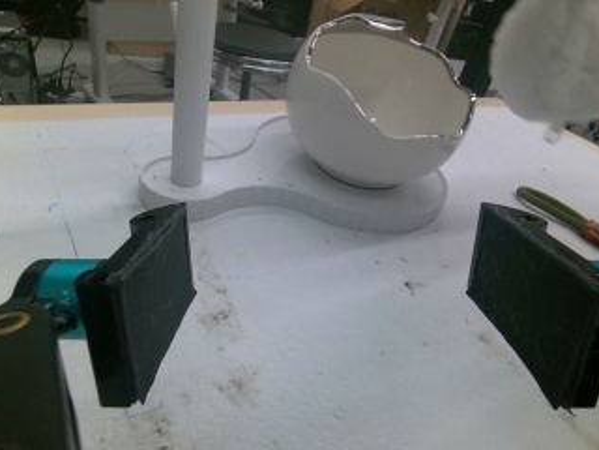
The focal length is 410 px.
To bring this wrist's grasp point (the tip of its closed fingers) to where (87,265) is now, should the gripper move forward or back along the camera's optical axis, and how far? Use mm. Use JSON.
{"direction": "back", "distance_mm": 35}

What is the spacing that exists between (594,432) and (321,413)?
138 millimetres

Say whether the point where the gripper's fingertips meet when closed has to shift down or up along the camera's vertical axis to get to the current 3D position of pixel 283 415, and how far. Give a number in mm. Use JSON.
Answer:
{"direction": "down", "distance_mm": 72}

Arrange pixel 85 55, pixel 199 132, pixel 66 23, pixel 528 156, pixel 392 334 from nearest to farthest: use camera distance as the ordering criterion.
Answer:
1. pixel 392 334
2. pixel 199 132
3. pixel 528 156
4. pixel 85 55
5. pixel 66 23

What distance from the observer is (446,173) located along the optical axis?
0.403 m

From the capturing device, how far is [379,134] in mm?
255

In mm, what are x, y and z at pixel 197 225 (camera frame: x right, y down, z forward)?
(-64, 1, 255)

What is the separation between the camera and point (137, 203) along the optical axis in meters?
0.260

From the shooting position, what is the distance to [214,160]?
0.300 m

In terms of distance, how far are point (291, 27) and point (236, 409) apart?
9.714ft

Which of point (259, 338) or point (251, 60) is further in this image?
point (251, 60)

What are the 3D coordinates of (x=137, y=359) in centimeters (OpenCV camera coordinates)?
(-3.0, 2.5, 7.5)

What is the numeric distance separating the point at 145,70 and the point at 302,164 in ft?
7.218

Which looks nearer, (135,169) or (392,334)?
(392,334)

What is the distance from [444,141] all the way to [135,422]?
23.6cm

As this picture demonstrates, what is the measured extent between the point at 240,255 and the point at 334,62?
0.587ft

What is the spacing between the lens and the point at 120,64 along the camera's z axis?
7.165ft

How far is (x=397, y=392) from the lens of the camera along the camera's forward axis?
19.1cm

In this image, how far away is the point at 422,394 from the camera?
0.633 feet

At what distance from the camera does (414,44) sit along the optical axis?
323mm

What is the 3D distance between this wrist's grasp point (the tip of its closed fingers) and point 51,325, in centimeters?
7.0

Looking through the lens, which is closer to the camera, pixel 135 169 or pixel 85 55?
pixel 135 169

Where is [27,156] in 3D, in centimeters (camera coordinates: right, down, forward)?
(-18.6, -4.7, 27.4)

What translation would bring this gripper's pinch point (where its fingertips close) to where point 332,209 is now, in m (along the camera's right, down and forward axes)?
(0.014, -0.019, 0.172)

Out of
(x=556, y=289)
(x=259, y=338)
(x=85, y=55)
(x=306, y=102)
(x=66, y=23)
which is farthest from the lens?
(x=66, y=23)

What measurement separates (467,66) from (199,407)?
62.40 inches

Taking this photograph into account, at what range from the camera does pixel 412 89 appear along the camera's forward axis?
1.107 feet
